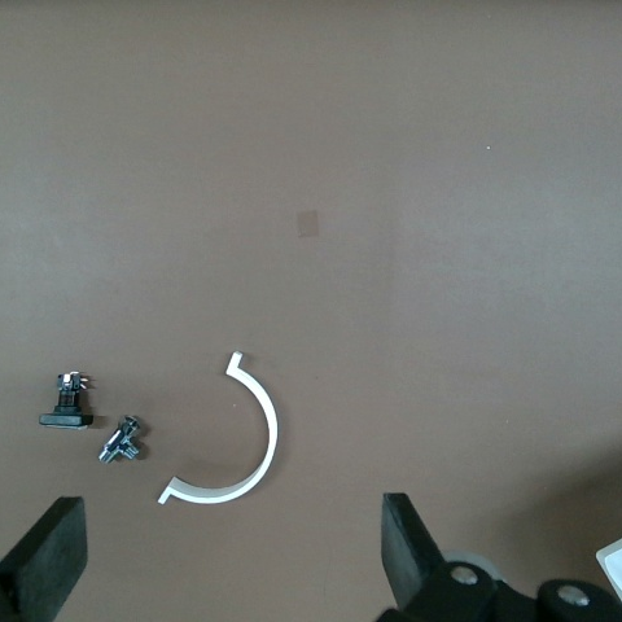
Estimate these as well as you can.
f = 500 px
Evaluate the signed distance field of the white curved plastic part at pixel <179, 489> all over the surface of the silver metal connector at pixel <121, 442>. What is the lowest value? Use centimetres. 4.7 centimeters.
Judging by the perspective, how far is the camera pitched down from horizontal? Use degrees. 88 deg.
